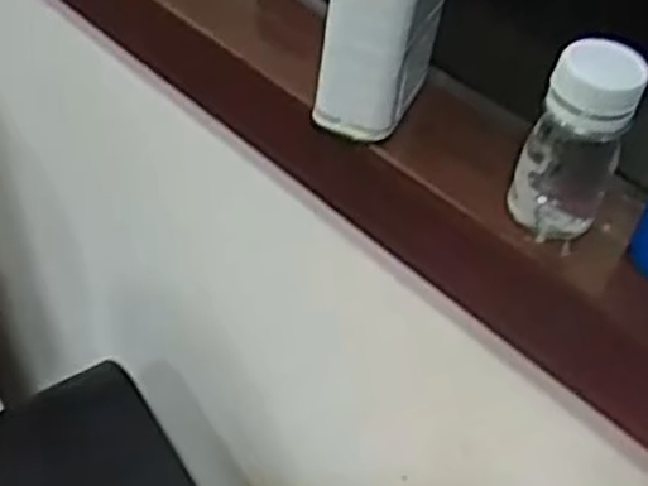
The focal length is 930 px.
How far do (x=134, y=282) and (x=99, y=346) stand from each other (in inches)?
4.38

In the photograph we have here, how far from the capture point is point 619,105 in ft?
1.135

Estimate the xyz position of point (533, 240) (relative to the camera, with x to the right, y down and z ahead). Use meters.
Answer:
(0.084, -0.001, 0.382)

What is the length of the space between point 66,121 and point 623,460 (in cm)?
45.6

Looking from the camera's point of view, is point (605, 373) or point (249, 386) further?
point (249, 386)

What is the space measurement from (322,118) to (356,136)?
0.72 inches

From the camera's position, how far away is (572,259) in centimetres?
37.7

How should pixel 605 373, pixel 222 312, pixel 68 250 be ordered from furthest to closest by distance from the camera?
pixel 68 250 → pixel 222 312 → pixel 605 373

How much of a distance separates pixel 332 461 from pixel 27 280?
429 millimetres

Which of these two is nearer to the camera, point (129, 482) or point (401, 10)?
point (401, 10)

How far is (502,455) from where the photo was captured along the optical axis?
0.448 metres

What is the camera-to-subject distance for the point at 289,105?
447 millimetres

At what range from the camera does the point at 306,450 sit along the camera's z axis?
59.7 centimetres

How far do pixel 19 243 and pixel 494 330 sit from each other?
1.869 ft

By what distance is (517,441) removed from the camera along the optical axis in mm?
435

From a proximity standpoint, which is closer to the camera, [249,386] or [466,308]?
[466,308]

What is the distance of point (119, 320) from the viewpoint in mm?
726

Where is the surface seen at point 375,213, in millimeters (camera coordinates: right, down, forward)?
(24, -14, 436)

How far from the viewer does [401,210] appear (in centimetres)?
41.9

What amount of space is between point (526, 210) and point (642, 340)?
0.068 metres

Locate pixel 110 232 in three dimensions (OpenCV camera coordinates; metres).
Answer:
(-0.161, -0.008, 0.686)

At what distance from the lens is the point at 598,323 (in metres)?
0.360

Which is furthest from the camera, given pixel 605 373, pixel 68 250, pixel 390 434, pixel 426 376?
pixel 68 250
